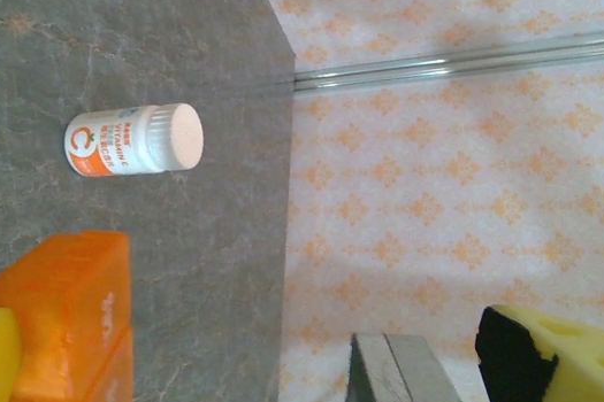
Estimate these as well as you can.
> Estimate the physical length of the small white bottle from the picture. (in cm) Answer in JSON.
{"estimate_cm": 9.0}
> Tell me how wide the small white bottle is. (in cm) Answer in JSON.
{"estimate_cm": 4.0}
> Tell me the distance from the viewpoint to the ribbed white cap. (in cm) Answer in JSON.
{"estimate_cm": 26.6}
